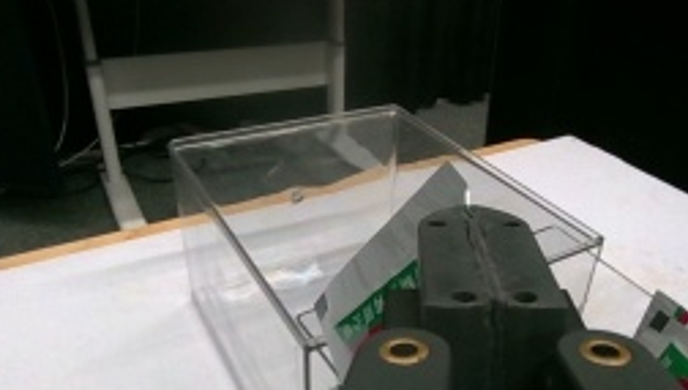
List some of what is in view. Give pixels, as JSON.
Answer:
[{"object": "box", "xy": [378, 170]}]

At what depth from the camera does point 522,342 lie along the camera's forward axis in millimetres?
79

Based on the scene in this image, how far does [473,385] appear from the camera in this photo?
80 millimetres

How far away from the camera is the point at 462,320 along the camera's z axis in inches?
3.13

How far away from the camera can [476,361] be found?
0.080 meters
